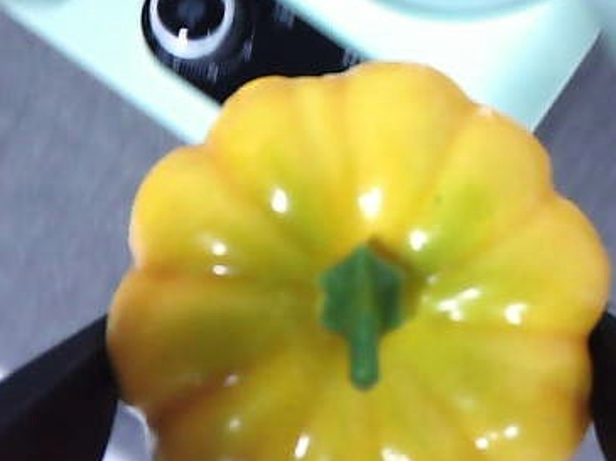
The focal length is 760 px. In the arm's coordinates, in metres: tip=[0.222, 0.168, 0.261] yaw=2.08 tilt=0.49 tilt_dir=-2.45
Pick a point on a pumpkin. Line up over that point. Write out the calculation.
Pumpkin: at (358, 311)
Where the gripper would land: (357, 337)
Offset right in the image ≈ 0.002 m
Offset up in the image ≈ 0.006 m
Image right, in the arm's axes = (cos(yaw), sin(yaw)) = (cos(2.08), sin(2.08)) = (-0.487, 0.873)
Image up, in the arm's axes = (-sin(yaw), cos(yaw)) = (-0.873, -0.487)
Move = offset right · image right + offset up · image up = 0.002 · (-0.487, 0.873) + 0.006 · (-0.873, -0.487) = (-0.006, -0.001) m
New position = tip + move = (0.222, 0.168) + (-0.006, -0.001) = (0.216, 0.167) m
Length of the move = √((-0.006)² + (-0.001)²) = 0.006 m
Lined up to begin with (within 0.02 m)? 0.006 < 0.02, so yes
